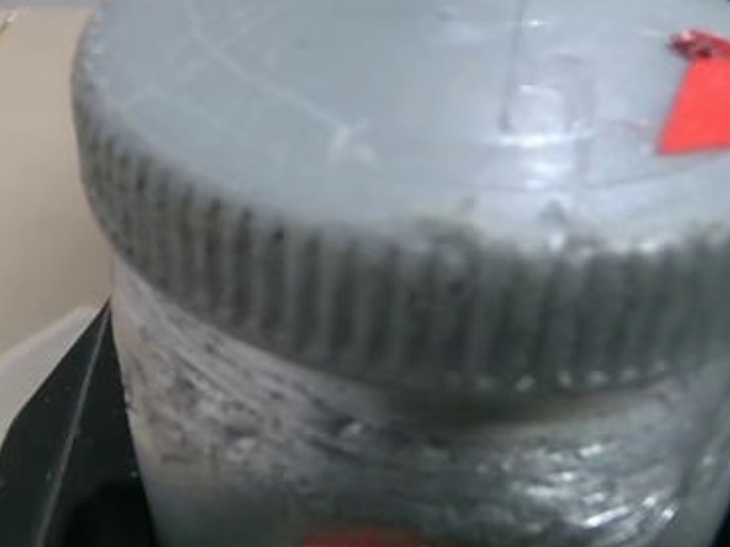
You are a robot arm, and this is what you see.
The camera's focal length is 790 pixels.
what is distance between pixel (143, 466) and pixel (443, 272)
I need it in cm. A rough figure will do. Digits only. 3
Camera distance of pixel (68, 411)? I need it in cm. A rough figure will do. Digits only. 6
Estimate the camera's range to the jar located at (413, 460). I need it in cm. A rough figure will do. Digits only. 6
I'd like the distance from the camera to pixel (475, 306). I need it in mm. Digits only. 53
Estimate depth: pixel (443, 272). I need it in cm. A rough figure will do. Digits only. 5
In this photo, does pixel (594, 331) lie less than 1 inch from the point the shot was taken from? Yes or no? No
